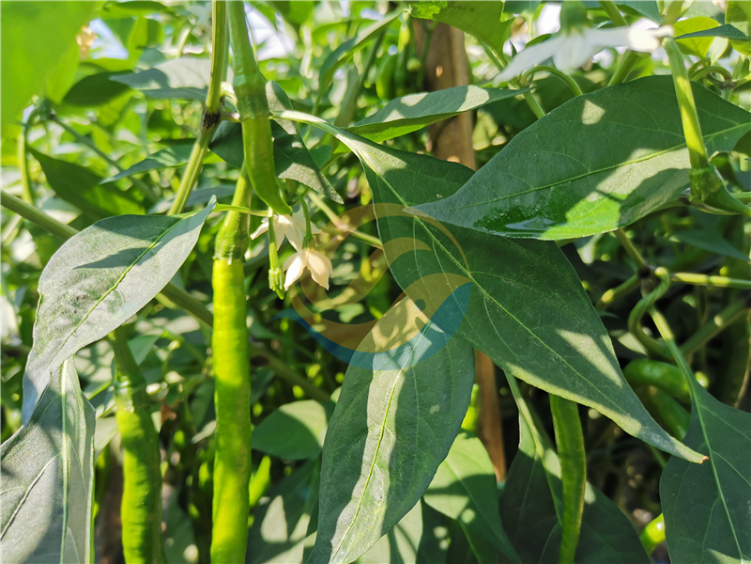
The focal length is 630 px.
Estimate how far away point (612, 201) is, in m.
0.145
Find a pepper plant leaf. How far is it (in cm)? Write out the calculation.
Pixel: (501, 289)
Endpoints: (287, 112), (698, 462)
Apparent size = sqrt((698 - 287)^2 + (462 - 112)^2) = 540 px
Real size: about 13.2 cm
Depth = focal length * real size / apparent size = 630 * 13.2 / 540 = 15.4 cm
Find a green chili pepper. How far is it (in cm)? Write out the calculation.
Pixel: (658, 377)
Endpoints: (628, 364), (688, 390)
Apparent size = sqrt((688 - 628)^2 + (390 - 364)^2) = 65 px
Real size: about 2.4 cm
Depth = focal length * real size / apparent size = 630 * 2.4 / 65 = 23.3 cm
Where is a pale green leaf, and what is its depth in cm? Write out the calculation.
Pixel: (102, 285)
Endpoints: (22, 413), (211, 200)
Apparent size = sqrt((211 - 22)^2 + (413 - 200)^2) = 285 px
Real size: about 6.7 cm
Depth = focal length * real size / apparent size = 630 * 6.7 / 285 = 14.8 cm
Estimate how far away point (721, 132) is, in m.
0.161
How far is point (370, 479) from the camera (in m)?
0.155
